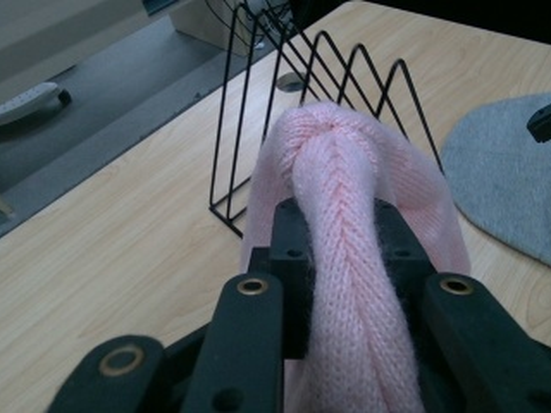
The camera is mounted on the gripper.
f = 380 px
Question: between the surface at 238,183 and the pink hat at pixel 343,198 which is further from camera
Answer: The surface at 238,183.

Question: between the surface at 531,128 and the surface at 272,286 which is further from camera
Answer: The surface at 531,128.

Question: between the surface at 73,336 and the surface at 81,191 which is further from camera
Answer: The surface at 81,191.

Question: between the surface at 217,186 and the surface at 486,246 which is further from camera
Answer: The surface at 217,186.

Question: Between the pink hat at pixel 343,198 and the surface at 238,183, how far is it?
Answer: About 0.34 m.

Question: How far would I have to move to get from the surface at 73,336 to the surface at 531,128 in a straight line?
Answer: About 0.40 m.

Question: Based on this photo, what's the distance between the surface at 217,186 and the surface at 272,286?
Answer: About 0.36 m.

